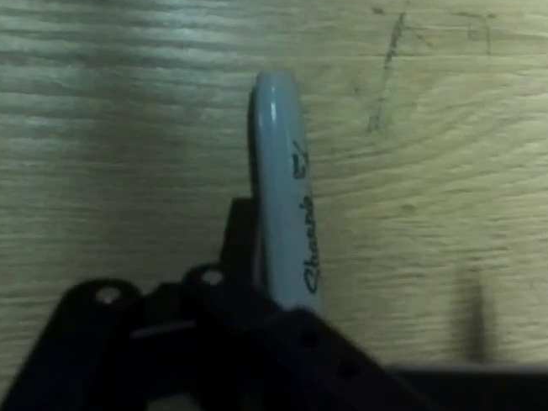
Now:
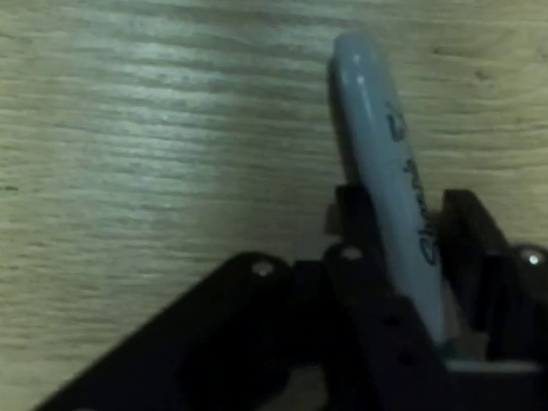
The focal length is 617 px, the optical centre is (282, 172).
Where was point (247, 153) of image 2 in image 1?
[74, 196]
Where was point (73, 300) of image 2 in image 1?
out of view
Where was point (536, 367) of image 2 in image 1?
on the gripper
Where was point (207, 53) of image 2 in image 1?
[28, 97]
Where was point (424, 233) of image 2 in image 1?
moved
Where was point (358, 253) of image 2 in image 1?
on the gripper
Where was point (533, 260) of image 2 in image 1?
on the gripper
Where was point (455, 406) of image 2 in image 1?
on the gripper
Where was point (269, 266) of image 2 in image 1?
on the gripper
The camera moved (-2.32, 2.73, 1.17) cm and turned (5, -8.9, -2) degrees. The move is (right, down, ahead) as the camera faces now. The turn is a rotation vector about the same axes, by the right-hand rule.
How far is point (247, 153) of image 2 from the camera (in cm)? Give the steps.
In image 1: (74, 196)
Lens distortion: small
Without the rotation = (74, 196) rotated by (-5, 8.9, 2) degrees = (174, 243)
Shift in y = 243 - 153 = 90 px
Pixels from centre = 243 - 172 = 71 px
Depth = (focal length × move down - pixels from centre × move ahead) / shift = (617 × 2.73 - 71 × 1.17) / 90 = (1684.41 - 83.07) / 90 = 1601.34 / 90 = 17.8 cm
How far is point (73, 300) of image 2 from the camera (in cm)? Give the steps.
In image 1: out of view, so can't triangulate
Estimated depth ≈ 16.6 cm
